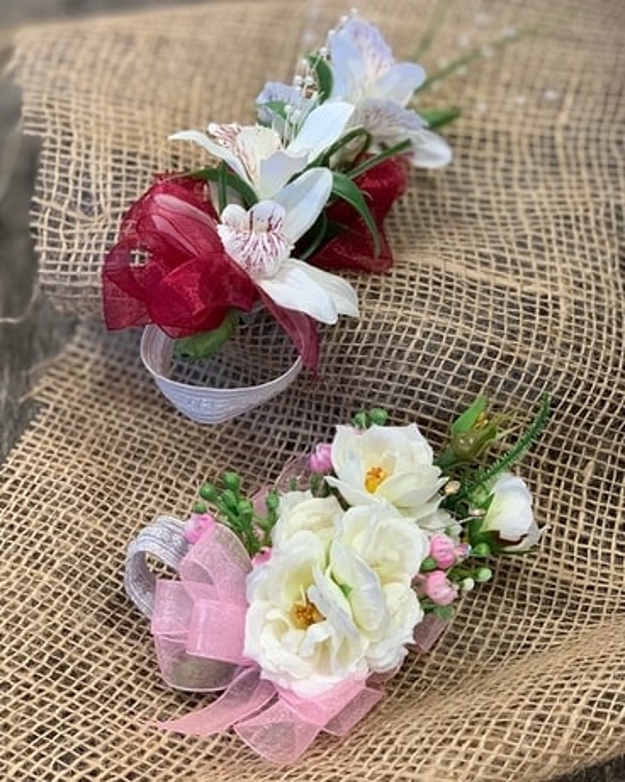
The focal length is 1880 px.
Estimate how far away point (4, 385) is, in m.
0.786
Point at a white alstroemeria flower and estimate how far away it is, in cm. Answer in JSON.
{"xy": [270, 147], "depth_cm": 67.4}
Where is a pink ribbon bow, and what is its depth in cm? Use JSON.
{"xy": [225, 665], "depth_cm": 64.9}
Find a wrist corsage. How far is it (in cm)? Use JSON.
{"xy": [330, 572], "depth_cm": 61.9}
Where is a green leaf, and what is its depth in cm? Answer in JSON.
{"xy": [355, 203], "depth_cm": 69.0}
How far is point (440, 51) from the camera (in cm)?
84.2
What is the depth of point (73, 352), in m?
0.783
